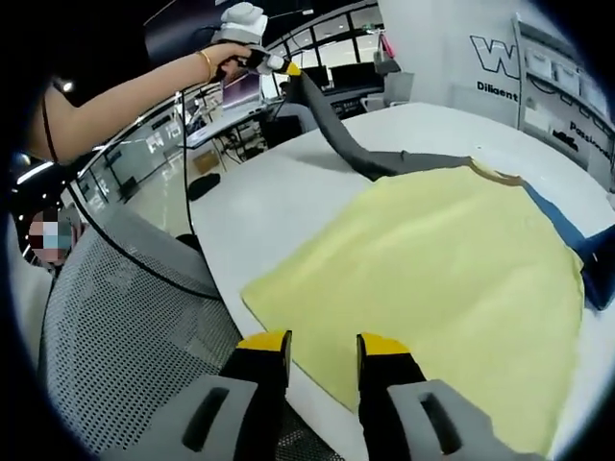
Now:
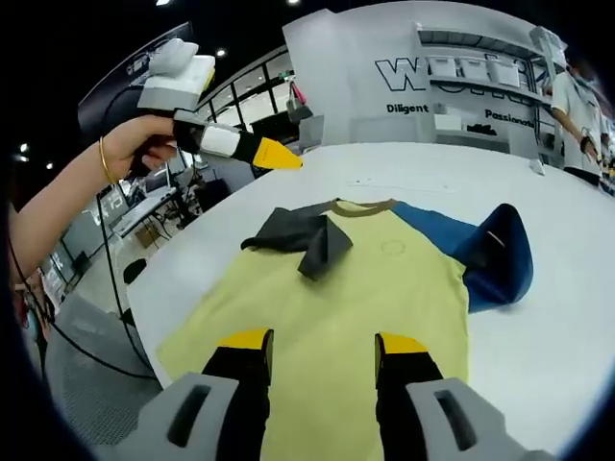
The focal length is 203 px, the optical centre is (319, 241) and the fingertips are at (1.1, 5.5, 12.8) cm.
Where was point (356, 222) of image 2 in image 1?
[493, 186]
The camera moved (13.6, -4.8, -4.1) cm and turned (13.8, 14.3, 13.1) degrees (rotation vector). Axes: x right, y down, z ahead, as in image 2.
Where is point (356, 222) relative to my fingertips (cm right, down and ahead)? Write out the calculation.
Same point in image 1: (493, 186)
Lens distortion: too large to triangulate
Estimated depth ≈ 35.3 cm
Right of the camera = (x − centre x) × depth / focal length = (356 − 319) × 35.3 / 203 = 6.4 cm
Down from the camera = (y − centre y) × depth / focal length = (222 − 241) × 35.3 / 203 = -3.3 cm
Offset = (right, down, depth) − fingertips = (6.4, -3.3, 35.3) − (1.1, 5.5, 12.8) = (5.3, -8.8, 22.5) cm
Would closing now pinch that exact spot? no
